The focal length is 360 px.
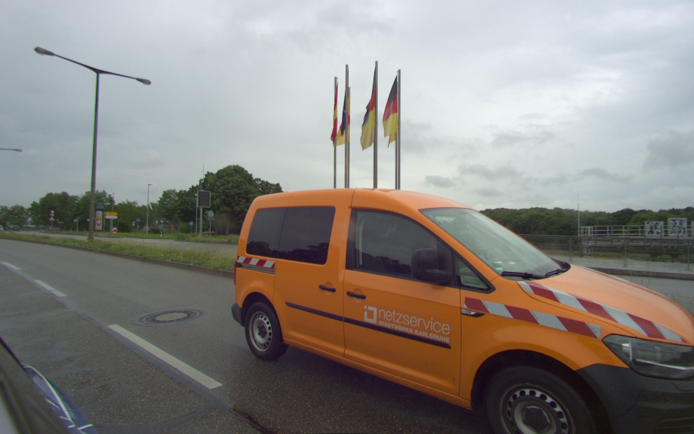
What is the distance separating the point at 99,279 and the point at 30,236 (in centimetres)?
3140

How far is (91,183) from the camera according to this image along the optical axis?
20.4 meters

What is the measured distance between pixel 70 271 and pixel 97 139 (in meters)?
13.3

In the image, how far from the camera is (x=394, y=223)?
14.9 feet

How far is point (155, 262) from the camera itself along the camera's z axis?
12.5 metres

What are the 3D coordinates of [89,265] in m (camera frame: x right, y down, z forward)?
(-8.43, 1.61, 12.04)

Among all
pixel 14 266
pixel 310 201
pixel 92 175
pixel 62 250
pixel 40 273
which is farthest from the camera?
pixel 92 175

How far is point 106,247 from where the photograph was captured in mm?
17116

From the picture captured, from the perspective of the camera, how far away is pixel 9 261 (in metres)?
13.4

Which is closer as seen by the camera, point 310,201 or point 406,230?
point 310,201

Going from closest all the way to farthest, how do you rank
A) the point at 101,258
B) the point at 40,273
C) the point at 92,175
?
the point at 40,273 < the point at 101,258 < the point at 92,175

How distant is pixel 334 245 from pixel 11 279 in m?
9.24

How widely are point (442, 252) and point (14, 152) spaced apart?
190ft

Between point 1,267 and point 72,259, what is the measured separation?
259 centimetres

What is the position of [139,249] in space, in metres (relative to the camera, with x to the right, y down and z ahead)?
(-8.59, 1.37, 15.34)

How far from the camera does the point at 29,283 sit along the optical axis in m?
8.31

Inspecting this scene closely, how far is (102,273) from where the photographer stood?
32.6 feet

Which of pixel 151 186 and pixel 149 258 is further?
pixel 151 186

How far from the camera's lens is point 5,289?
7.61 meters

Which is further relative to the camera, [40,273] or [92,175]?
[92,175]

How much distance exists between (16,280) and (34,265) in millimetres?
3903

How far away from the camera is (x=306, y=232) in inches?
137

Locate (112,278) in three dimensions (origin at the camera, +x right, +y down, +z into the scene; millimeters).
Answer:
(-5870, 1548, 9221)
